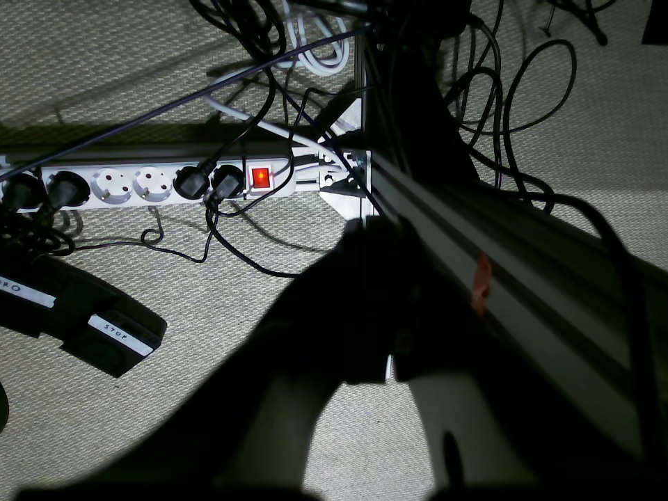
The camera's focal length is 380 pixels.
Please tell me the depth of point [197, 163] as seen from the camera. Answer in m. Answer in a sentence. The z-distance from the camera to point [197, 163] is 0.488 metres.
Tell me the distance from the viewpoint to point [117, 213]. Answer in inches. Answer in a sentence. The camera is separated from point [117, 213] by 23.1 inches.
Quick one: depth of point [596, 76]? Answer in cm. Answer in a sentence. The depth of point [596, 76] is 59.8 centimetres.
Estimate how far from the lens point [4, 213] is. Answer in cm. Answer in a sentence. Point [4, 213] is at a depth of 52.5 centimetres.
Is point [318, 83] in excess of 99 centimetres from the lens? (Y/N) N
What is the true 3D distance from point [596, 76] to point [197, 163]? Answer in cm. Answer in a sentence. The Euclidean distance from point [596, 76] to point [197, 163] measures 64.9 centimetres.
